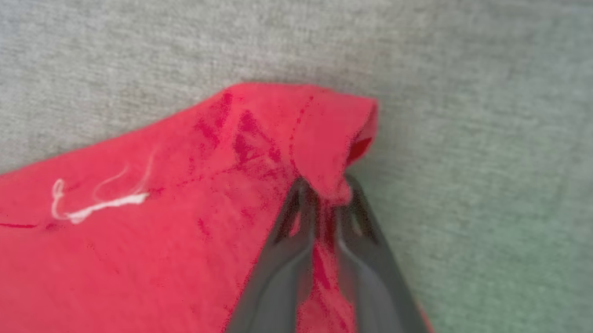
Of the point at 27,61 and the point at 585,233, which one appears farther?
the point at 27,61

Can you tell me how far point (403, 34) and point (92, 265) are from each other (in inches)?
4.35

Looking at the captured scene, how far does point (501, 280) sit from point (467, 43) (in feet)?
0.190

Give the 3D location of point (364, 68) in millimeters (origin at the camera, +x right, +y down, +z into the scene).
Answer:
(15, -22, 86)

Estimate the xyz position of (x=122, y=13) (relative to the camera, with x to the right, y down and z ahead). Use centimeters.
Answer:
(-4.4, -3.9, 9.8)

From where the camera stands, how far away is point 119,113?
0.106 meters

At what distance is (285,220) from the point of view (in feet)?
0.280

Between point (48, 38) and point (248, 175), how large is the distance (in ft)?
0.220

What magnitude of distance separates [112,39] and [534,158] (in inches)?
4.21

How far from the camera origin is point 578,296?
0.088 metres

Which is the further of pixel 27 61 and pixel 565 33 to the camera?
pixel 27 61

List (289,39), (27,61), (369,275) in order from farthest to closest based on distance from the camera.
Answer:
(27,61), (289,39), (369,275)

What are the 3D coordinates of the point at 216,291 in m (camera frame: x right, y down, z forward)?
(-0.022, 0.035, 0.108)

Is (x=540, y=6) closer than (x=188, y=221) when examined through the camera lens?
Yes

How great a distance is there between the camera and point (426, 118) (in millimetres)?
85

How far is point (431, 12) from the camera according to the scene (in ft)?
0.261

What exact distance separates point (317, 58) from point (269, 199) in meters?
0.037

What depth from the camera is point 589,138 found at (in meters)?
0.078

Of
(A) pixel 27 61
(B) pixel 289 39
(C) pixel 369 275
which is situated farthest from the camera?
(A) pixel 27 61

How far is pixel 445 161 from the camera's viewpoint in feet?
0.285

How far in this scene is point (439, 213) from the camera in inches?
3.57

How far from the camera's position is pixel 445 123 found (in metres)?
0.085
